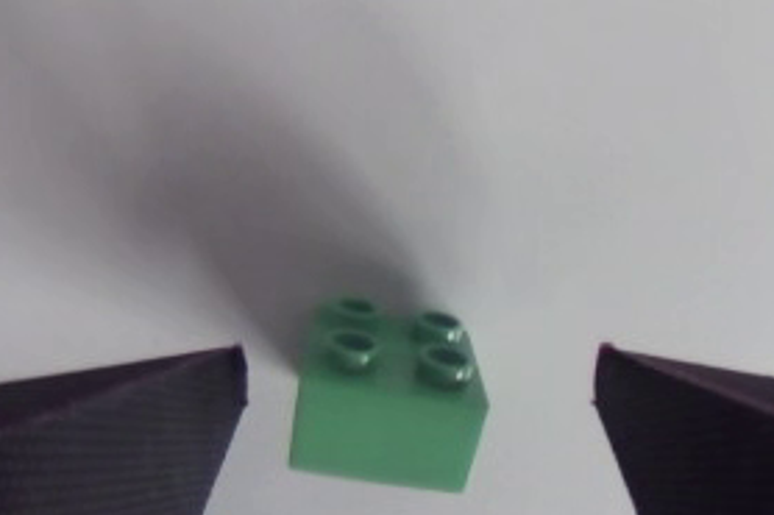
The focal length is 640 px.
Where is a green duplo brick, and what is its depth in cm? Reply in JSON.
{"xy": [388, 393], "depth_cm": 9.8}
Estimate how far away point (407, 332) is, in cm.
12.0
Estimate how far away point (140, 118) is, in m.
0.117
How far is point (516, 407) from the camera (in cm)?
13.6
